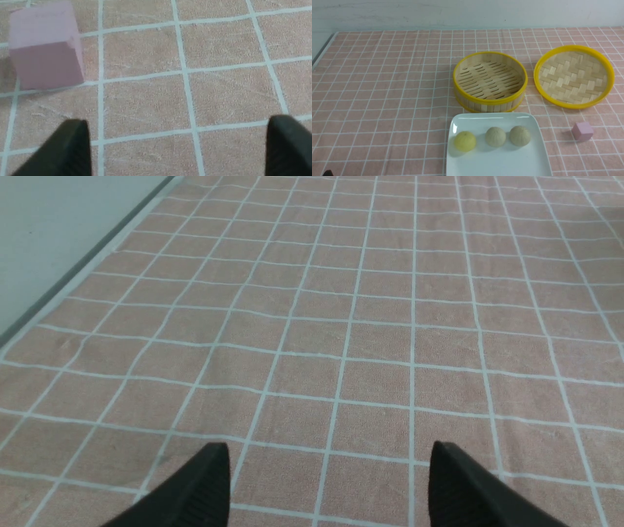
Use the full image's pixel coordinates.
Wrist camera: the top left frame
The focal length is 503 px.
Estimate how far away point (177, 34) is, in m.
0.313
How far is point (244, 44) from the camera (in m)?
0.303
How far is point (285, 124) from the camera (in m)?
0.109
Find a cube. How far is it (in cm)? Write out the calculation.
Pixel: (46, 45)
Opposite edges: (38, 5), (51, 89)
Apparent size = √((51 − 38)² + (89 − 5)²) = 85 px
Real size ≈ 4.9 cm
Depth = focal length × real size / apparent size = 503 × 4.9 / 85 = 29.0 cm
